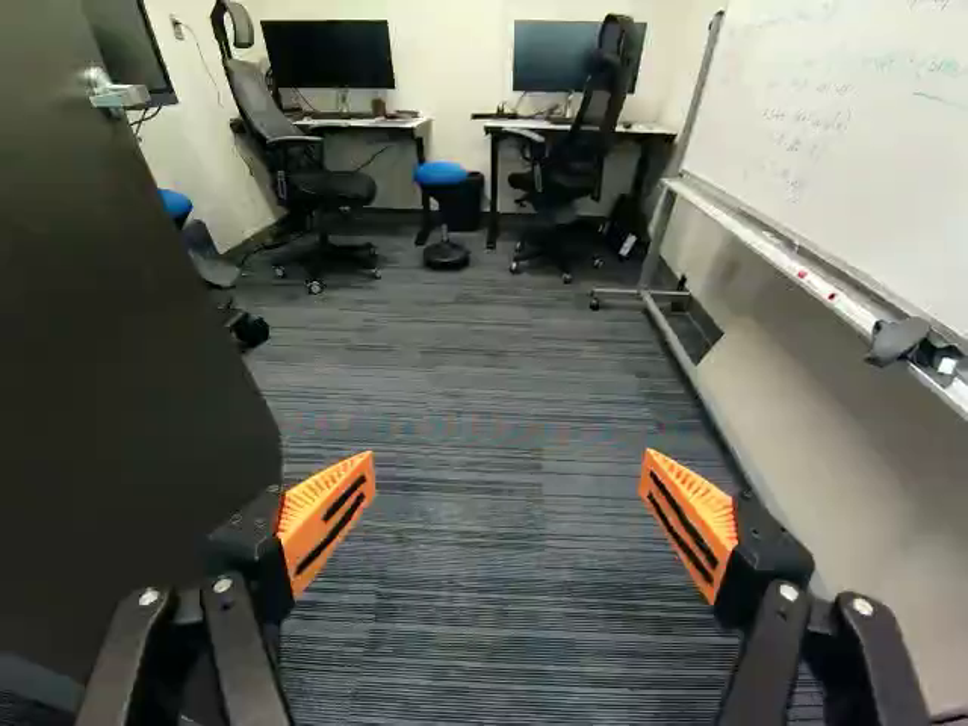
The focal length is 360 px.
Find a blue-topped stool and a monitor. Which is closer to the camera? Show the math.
Blue-topped stool: pixel (448, 182), depth ≈ 206.7 cm
Monitor: pixel (313, 53), depth ≈ 230.6 cm
Comparison: 206.7 < 230.6
Answer: blue-topped stool
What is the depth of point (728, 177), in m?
1.259
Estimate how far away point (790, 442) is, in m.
1.063
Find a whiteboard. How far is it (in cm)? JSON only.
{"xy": [832, 129], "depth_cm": 83.8}
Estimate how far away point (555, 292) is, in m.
2.215
